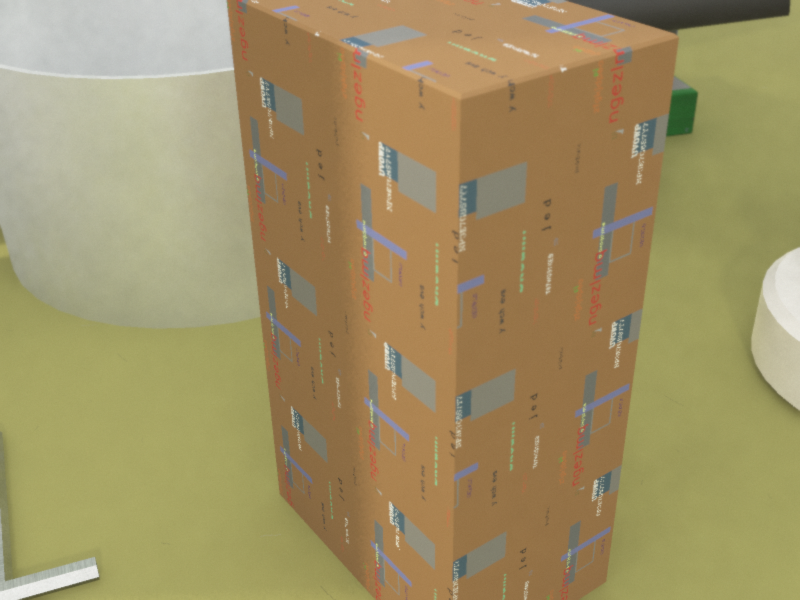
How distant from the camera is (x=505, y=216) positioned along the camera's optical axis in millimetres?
211

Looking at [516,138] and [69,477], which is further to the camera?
[69,477]

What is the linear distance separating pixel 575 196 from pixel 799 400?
0.654ft

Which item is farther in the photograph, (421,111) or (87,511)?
(87,511)

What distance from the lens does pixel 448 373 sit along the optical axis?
0.742 ft

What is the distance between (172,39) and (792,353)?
37.4 cm

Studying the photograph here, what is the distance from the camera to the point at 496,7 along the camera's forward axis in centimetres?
23.9

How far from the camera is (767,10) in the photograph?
39.2 cm

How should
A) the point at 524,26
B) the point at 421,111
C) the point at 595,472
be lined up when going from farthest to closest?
the point at 595,472 → the point at 524,26 → the point at 421,111

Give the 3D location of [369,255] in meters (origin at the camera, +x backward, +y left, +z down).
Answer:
(-0.238, 0.007, -0.011)

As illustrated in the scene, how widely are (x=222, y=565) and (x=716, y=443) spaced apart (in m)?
0.183

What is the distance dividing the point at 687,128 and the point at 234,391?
13.88 inches

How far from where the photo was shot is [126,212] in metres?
0.407

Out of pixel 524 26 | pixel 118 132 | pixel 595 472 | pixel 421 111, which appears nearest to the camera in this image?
pixel 421 111

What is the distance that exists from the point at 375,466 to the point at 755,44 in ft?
2.000

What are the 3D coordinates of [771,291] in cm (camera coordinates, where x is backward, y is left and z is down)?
(-39.3, -14.7, -0.3)

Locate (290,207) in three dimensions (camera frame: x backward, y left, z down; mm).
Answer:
(-265, 29, -25)

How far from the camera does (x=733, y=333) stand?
42.8 cm

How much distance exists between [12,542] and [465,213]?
215mm

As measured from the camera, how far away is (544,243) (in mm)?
222

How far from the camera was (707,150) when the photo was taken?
593mm

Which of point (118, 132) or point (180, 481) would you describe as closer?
point (180, 481)

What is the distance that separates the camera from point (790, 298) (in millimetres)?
386
